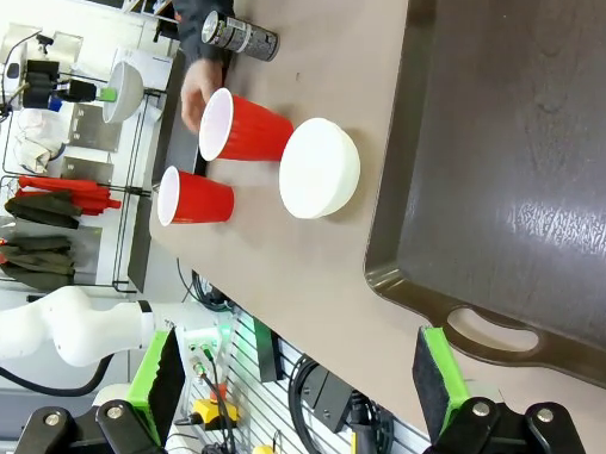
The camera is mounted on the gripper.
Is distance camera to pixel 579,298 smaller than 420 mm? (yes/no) yes
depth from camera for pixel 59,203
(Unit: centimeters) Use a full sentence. The distance from the camera to pixel 59,203 is 354.6 cm.
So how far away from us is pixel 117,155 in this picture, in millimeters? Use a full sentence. The camera is separated from pixel 117,155 by 3841 mm.
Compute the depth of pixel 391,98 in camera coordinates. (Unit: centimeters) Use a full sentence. In this image, the depth of pixel 391,98 is roughly 43.9 cm.
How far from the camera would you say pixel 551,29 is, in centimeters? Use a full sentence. From the lens, pixel 551,29 is about 28.9 cm away.
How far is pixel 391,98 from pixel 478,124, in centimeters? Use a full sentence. From pixel 391,98 to pixel 478,124 it is 11.7 cm.
